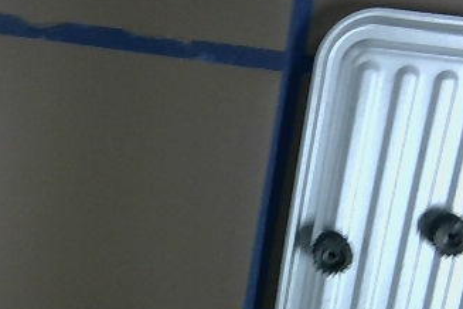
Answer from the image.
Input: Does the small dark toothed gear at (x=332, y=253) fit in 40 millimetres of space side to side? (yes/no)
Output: yes
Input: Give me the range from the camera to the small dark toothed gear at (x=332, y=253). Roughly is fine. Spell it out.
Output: three hundred thirty-seven millimetres
